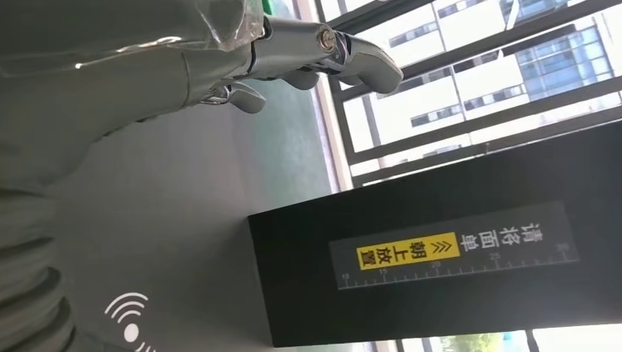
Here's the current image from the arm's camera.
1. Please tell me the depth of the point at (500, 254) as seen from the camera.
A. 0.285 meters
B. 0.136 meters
A
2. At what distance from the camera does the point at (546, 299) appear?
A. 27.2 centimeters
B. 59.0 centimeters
A
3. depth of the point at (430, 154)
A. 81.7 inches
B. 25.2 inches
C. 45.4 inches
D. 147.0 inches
A
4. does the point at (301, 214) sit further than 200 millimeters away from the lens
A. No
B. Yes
B
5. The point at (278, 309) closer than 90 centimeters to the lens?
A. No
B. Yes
B
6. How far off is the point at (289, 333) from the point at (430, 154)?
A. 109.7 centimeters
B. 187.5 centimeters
B
